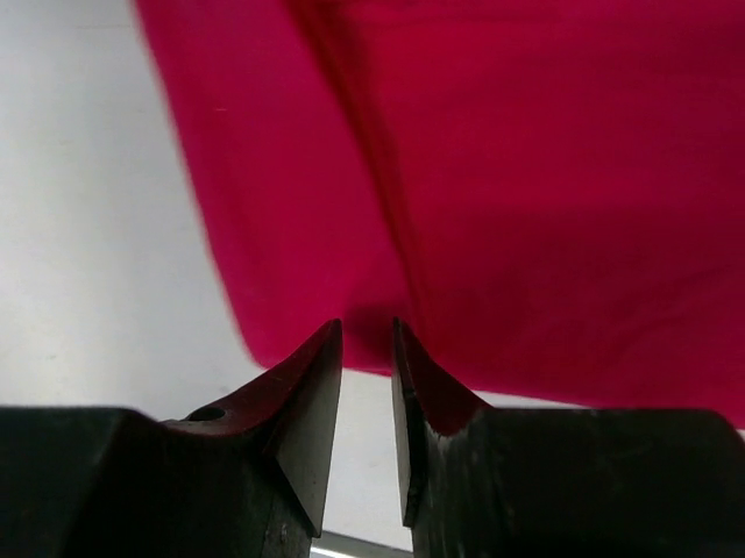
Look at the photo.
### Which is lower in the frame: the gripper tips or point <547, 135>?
In the frame, the gripper tips appear lower than point <547, 135>.

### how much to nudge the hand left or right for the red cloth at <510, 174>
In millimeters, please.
Estimate: 42 mm to the right.

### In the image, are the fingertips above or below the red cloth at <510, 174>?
The fingertips appear below the red cloth at <510, 174> in the image.

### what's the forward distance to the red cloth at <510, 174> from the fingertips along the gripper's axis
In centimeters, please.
2.5 cm or so.

